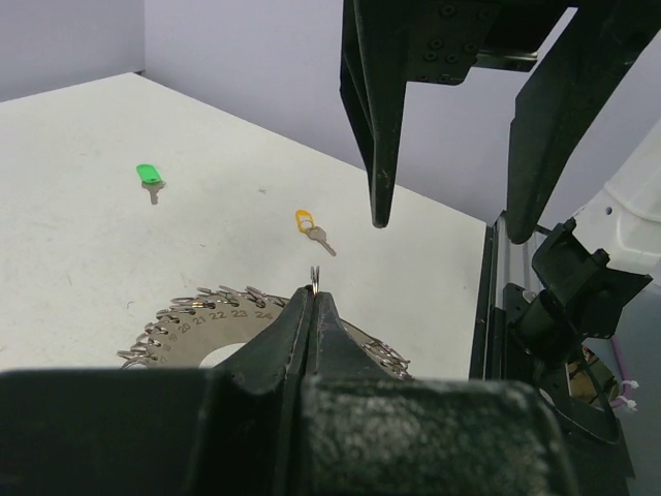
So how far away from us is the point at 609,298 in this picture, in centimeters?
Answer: 35.5 cm
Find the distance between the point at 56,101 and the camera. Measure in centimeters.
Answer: 60.5 cm
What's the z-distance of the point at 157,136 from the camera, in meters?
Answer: 0.601 m
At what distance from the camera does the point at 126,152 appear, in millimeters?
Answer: 551 mm
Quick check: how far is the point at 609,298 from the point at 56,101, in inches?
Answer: 29.7 in
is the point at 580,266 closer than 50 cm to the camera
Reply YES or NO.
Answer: YES
